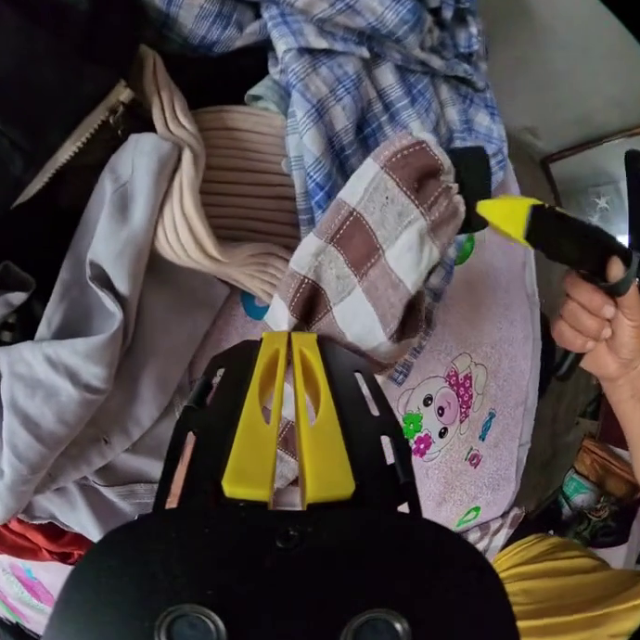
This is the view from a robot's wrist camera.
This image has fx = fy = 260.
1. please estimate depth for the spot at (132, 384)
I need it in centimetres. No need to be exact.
19
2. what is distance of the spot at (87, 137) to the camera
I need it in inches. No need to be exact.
4
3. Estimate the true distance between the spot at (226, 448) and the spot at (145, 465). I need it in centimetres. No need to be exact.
23
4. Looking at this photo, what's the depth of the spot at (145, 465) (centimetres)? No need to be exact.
20
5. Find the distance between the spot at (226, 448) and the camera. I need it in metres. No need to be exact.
0.07
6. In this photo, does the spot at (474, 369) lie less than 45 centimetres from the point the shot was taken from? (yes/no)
yes
